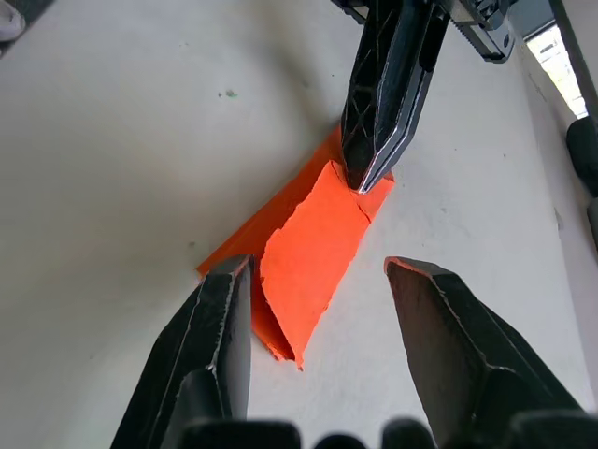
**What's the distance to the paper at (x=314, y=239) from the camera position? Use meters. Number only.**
0.136

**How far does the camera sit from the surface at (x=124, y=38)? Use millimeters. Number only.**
119

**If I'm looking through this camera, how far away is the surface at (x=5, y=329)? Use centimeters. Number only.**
7.8

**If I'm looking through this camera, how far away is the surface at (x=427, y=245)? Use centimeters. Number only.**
19.3

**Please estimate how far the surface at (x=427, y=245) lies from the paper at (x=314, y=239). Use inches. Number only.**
3.3

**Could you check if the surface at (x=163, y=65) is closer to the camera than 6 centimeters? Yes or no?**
No.

